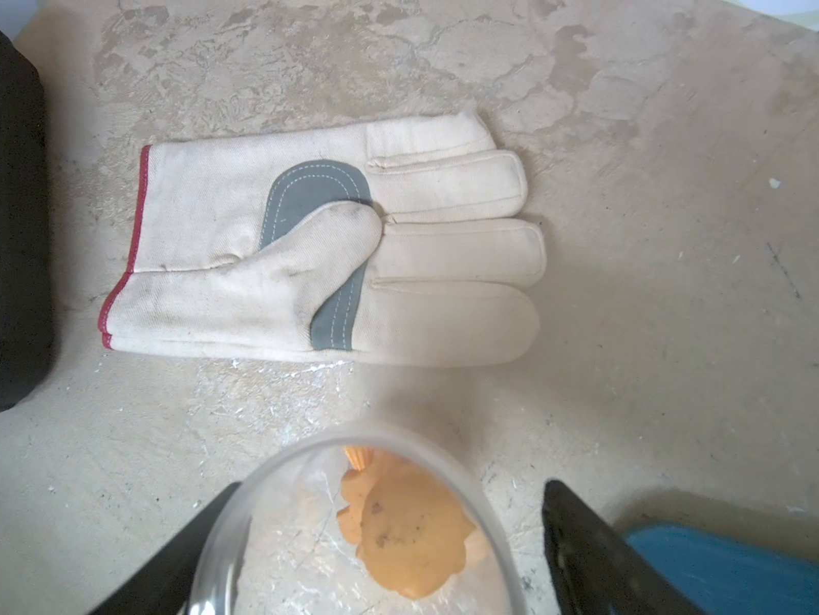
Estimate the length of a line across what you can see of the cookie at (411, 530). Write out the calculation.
True size ≈ 3.8 cm
Edge pixels: (363, 512), (465, 550)
Apparent size = √((465 − 363)² + (550 − 512)²) = 109 px
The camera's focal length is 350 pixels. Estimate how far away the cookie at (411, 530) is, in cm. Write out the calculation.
Distance from the camera = focal length × true size ÷ apparent size = 350 × 3.8 ÷ 109 = 12.2 cm
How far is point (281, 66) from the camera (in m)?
0.241
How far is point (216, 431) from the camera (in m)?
0.194
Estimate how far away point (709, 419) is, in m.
0.167
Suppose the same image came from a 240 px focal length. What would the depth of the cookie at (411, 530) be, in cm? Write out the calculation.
Distance from the camera = focal length × true size ÷ apparent size = 240 × 3.8 ÷ 109 = 8.4 cm
